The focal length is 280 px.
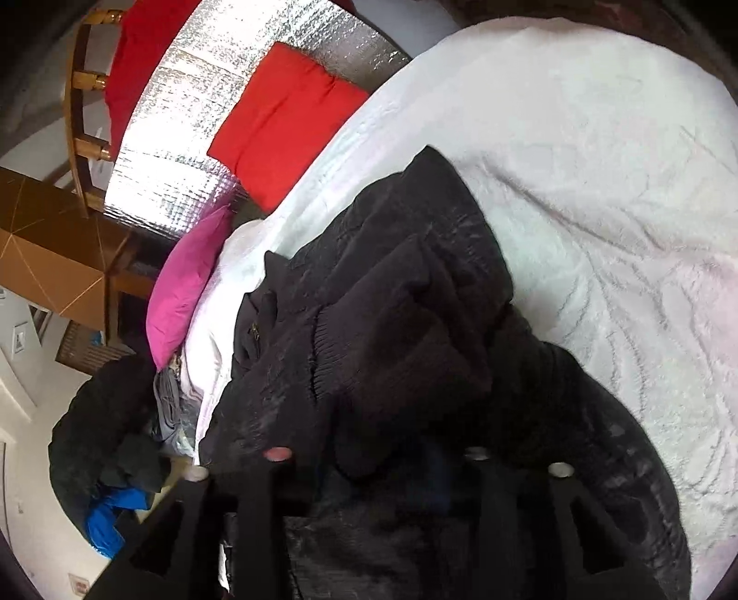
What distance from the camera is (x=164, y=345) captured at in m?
0.601

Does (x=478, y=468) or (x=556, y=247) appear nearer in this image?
(x=478, y=468)

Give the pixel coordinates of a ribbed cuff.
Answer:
(329, 352)

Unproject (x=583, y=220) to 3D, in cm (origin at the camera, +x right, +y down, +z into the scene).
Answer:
(10.7, -5.3, 10.9)

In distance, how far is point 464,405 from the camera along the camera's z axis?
9.5cm

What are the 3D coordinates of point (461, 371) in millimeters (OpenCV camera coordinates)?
(30, 16, 93)

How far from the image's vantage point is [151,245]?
32.19 inches

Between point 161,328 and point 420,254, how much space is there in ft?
2.342

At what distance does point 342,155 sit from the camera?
1.176 ft

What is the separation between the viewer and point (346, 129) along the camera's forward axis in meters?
0.430

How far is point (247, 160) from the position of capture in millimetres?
601

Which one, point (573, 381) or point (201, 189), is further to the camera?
point (201, 189)

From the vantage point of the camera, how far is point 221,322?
1.815 feet

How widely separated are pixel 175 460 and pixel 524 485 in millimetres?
937

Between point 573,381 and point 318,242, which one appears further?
point 318,242

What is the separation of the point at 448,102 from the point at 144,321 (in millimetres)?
1114

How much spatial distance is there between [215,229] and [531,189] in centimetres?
72.9

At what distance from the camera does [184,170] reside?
67.5 centimetres

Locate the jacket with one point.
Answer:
(369, 286)
